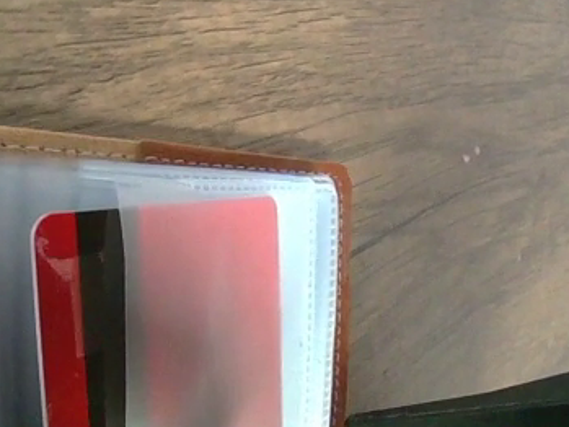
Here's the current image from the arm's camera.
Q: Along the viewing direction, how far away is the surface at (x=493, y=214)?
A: 225 millimeters
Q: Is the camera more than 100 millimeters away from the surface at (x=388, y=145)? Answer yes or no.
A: Yes
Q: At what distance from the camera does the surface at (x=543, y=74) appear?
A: 259 millimeters
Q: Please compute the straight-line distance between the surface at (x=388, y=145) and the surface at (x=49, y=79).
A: 99 millimeters
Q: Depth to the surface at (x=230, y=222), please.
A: 102 millimeters
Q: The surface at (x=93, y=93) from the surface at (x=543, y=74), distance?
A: 206 millimeters
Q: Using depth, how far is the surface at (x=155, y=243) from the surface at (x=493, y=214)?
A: 162 millimeters
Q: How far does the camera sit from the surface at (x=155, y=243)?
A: 88 millimeters
